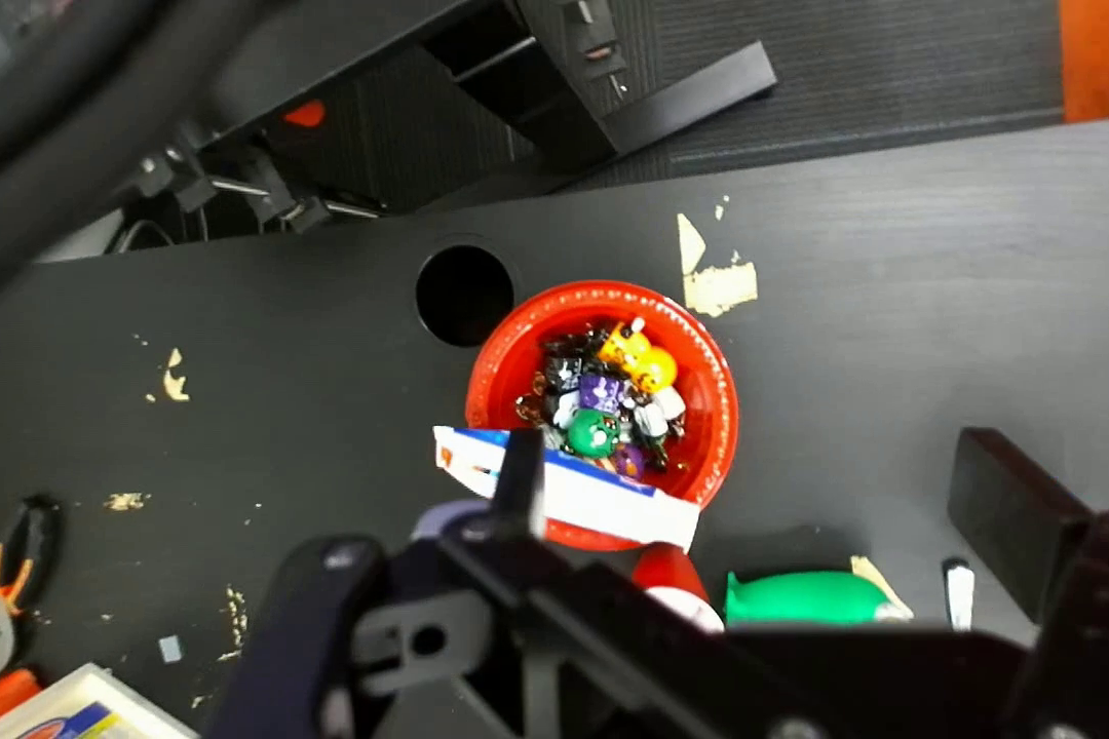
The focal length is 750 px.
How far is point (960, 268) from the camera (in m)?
0.503
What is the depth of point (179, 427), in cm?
58.0
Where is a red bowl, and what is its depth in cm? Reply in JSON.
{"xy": [601, 301], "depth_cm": 47.6}
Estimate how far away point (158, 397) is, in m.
0.578
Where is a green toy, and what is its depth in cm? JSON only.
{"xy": [801, 596], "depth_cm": 49.2}
